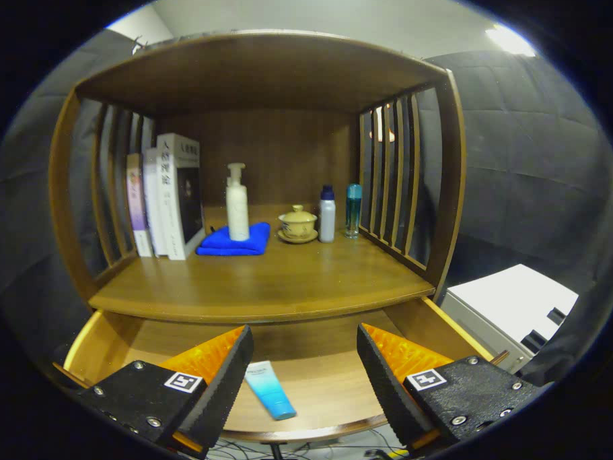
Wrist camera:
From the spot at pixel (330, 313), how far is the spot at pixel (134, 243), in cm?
40.7

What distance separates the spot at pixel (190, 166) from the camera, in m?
0.396

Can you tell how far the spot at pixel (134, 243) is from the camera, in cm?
35.1

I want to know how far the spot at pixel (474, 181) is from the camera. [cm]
79.4

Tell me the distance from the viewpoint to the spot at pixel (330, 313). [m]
0.240

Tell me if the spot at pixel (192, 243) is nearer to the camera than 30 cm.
No

